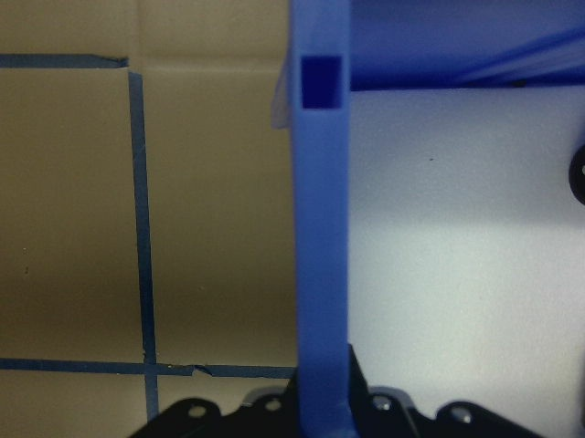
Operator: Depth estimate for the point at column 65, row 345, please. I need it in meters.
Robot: 0.345 meters.
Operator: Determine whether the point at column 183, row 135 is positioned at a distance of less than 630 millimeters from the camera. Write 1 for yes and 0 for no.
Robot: 1
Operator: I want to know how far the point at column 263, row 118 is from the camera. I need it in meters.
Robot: 0.312 meters.
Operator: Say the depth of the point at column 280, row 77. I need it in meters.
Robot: 0.294 meters.
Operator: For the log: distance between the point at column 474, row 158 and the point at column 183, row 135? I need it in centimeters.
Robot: 20.9 centimeters.
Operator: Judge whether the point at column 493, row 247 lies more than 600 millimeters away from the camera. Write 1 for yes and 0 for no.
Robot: 0
